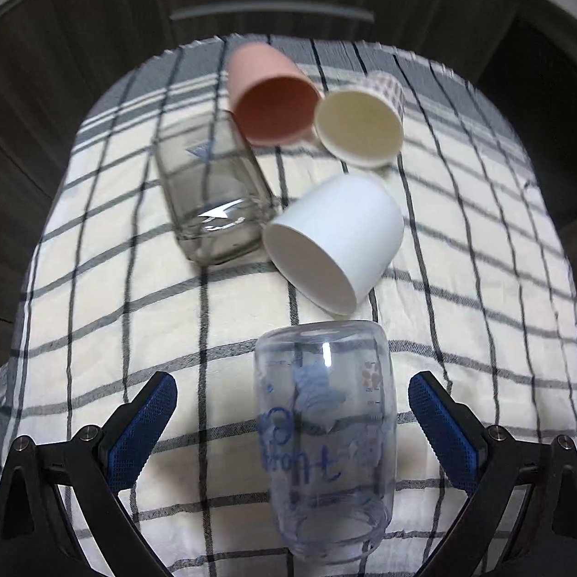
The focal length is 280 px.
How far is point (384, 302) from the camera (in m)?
0.19
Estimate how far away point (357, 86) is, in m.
0.17
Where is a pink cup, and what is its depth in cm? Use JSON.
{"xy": [274, 101], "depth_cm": 19.6}
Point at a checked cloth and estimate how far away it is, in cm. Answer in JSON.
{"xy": [475, 300], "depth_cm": 19.7}
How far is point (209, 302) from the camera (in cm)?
18.2
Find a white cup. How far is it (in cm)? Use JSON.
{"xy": [335, 240], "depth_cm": 12.8}
